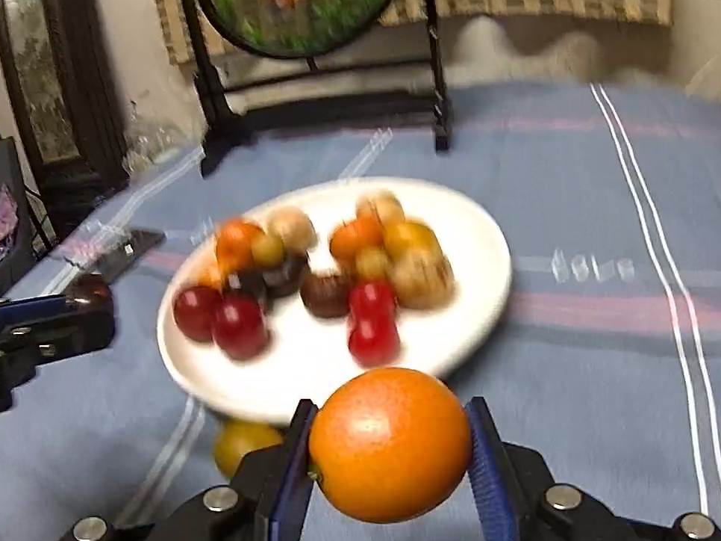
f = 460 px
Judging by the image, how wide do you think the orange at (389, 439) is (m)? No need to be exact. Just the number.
0.04
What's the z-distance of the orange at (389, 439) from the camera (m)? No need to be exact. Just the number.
0.09
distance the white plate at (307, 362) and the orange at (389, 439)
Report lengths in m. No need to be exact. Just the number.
0.21
